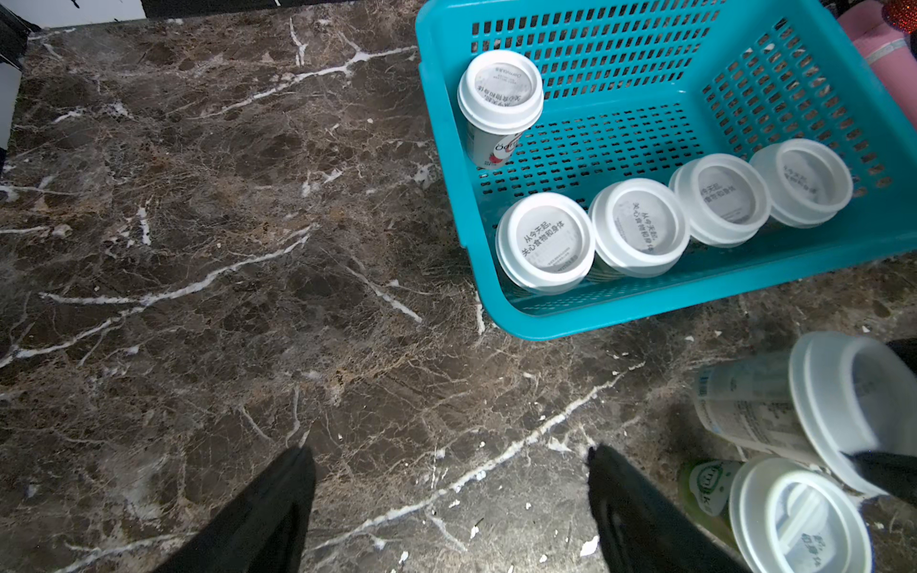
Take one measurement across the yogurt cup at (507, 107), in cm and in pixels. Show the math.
Physical size ≈ 6.4 cm
Opposite edges: (464, 115), (543, 101)
Size in pixels = sqrt((543 - 464)^2 + (115 - 101)^2) = 80 px
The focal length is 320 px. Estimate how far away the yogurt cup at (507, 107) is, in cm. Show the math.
Distance from the camera = focal length * physical size / size in pixels = 320 * 6.4 / 80 = 25.6 cm
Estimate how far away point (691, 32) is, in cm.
32.1
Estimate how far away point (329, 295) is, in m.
0.29
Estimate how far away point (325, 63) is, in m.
0.36
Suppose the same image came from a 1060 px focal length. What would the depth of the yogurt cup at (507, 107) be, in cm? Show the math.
Distance from the camera = focal length * physical size / size in pixels = 1060 * 6.4 / 80 = 84.8 cm
